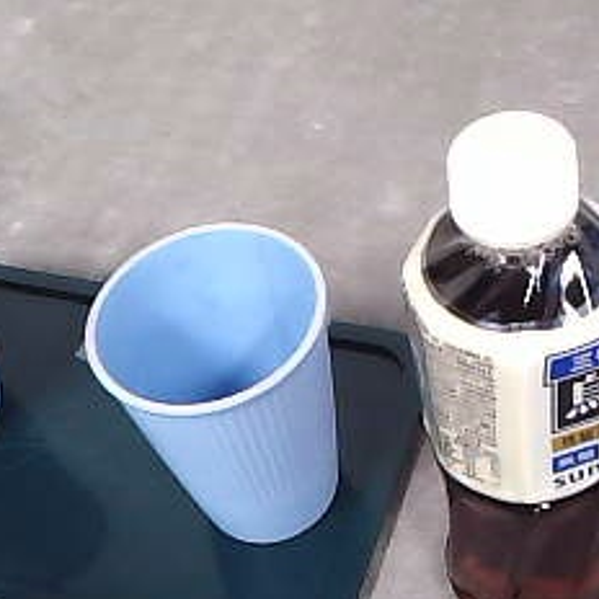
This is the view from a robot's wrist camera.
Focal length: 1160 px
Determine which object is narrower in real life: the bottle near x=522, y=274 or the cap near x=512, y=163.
The cap.
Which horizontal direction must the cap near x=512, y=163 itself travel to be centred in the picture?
Left.
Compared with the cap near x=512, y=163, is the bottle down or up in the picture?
Down.
